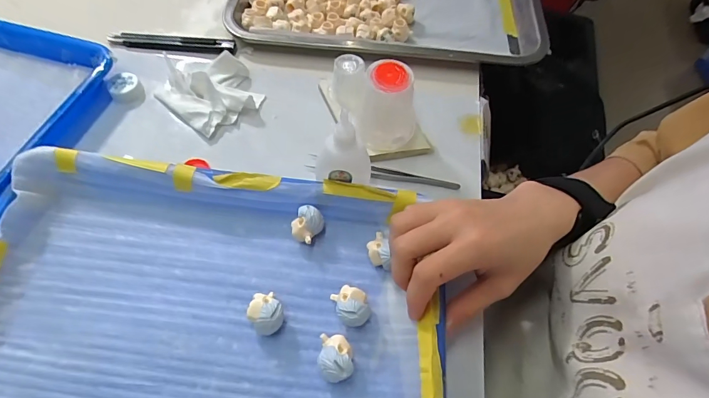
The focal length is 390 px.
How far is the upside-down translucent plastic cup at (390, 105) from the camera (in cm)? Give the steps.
Edges: (387, 59), (387, 151)
Real span ≈ 8.0 cm
Span in the image = 151 − 59 = 92 px
Depth = focal length × real span ÷ span in the image = 390 × 8.0 ÷ 92 = 33.9 cm
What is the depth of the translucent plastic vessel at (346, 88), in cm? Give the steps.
Edges: (358, 55), (352, 115)
Real span ≈ 5.6 cm
Span in the image = √((358 − 352)² + (115 − 55)²) = 60 px
Depth = focal length × real span ÷ span in the image = 390 × 5.6 ÷ 60 = 36.4 cm
